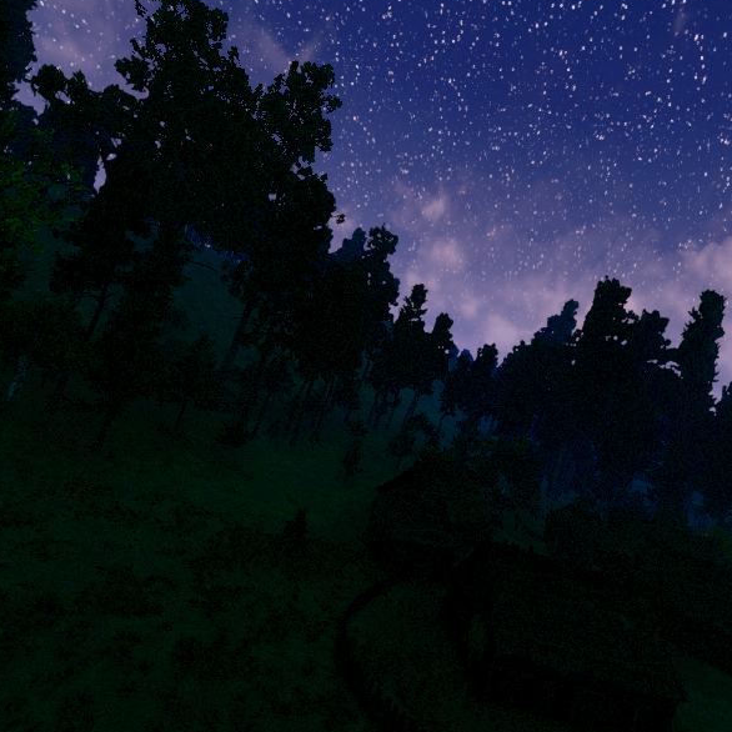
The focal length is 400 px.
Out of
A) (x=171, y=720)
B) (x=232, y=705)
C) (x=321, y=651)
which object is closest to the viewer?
(x=171, y=720)

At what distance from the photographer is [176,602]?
72.5 ft

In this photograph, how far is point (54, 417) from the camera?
37555mm

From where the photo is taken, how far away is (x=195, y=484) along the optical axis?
39125 millimetres

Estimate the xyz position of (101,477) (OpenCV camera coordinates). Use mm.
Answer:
(-21549, 9251, 33407)

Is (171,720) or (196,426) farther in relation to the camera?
(196,426)

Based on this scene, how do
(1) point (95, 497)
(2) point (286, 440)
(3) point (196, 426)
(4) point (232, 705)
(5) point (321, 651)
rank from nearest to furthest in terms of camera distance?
(4) point (232, 705) < (5) point (321, 651) < (1) point (95, 497) < (3) point (196, 426) < (2) point (286, 440)

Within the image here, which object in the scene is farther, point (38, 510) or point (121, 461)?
point (121, 461)

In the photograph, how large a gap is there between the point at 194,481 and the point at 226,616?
19769 millimetres

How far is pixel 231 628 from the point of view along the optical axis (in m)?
21.3

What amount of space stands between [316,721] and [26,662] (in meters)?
11.4

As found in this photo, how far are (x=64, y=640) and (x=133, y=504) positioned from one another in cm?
1478

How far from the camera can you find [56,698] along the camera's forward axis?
1472 cm

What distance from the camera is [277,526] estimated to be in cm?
3542

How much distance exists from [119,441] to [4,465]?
33.7 ft

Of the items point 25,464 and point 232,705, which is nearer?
point 232,705

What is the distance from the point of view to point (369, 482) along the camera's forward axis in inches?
2342

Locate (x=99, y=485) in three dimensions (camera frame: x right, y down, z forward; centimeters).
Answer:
(-2112, 958, 3245)

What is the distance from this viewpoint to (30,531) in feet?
79.7

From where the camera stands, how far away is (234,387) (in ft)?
257

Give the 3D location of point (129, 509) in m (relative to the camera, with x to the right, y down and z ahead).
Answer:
(-17.54, 10.74, 30.35)

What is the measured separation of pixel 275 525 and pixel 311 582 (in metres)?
8.65

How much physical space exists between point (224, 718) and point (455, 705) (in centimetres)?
1358
